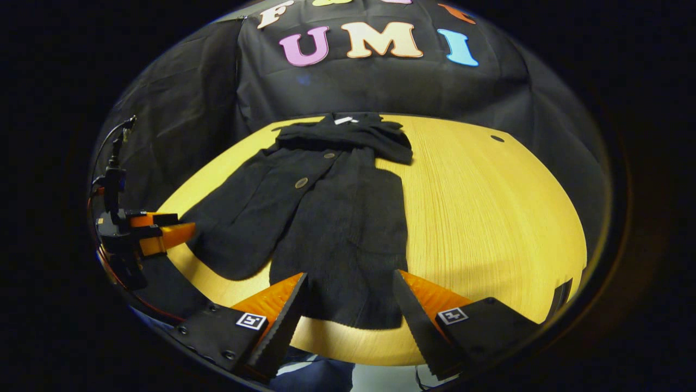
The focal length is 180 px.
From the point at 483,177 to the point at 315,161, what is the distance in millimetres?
309

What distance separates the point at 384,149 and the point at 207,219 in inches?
13.19

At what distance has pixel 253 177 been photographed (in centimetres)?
28.7

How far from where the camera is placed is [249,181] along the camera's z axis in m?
0.28

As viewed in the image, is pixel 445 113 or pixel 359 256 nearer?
pixel 359 256

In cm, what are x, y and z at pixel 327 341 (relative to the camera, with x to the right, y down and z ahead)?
(-1.4, 12.5, 11.5)

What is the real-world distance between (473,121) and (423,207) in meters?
0.83

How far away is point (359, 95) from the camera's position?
0.68 metres

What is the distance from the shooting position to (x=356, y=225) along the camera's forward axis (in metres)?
0.19

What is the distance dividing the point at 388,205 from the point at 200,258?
10.53 inches

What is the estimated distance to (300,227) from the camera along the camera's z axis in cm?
19.9

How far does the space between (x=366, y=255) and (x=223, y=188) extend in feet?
0.95

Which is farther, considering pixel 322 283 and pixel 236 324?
pixel 322 283

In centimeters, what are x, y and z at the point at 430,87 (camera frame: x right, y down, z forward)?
(39.2, -63.9, 54.5)

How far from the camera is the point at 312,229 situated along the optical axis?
19.7cm

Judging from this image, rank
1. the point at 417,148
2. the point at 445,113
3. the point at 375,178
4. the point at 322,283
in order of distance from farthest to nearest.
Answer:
the point at 445,113
the point at 417,148
the point at 375,178
the point at 322,283

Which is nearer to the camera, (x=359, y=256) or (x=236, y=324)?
(x=236, y=324)

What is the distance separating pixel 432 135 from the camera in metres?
0.40

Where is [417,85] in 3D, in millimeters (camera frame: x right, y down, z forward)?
(332, -648, 557)

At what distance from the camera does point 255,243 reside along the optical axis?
19.3 centimetres

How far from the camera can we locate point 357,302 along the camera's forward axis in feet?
0.44

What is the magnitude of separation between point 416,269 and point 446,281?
3.4 cm

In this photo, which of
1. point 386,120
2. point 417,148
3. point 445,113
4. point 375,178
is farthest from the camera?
point 445,113
